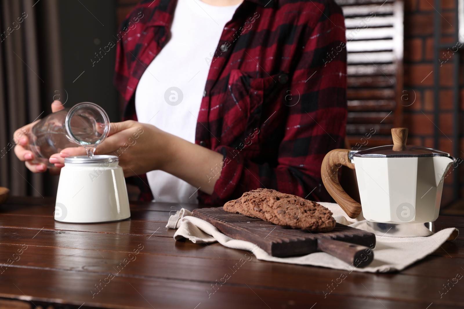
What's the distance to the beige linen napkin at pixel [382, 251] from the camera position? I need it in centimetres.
74.3cm

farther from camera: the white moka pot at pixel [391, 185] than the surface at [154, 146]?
No

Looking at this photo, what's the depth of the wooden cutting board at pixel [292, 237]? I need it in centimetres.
73.8cm

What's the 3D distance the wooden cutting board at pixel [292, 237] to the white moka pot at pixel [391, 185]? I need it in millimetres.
145mm

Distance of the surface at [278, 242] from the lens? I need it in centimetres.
72.7cm

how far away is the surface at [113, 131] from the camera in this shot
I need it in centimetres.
103.9cm

